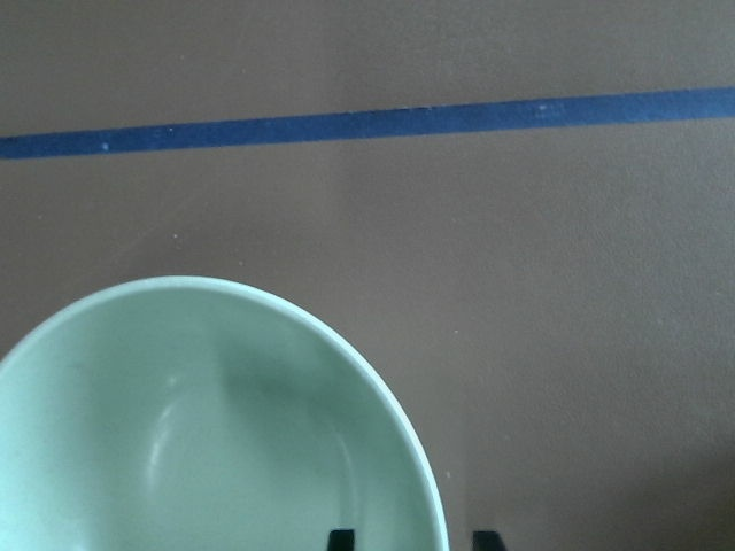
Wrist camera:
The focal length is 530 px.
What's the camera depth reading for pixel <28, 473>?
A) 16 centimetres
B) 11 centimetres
A
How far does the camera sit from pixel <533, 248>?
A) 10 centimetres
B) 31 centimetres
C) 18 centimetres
C
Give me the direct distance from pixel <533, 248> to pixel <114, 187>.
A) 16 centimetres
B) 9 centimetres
A
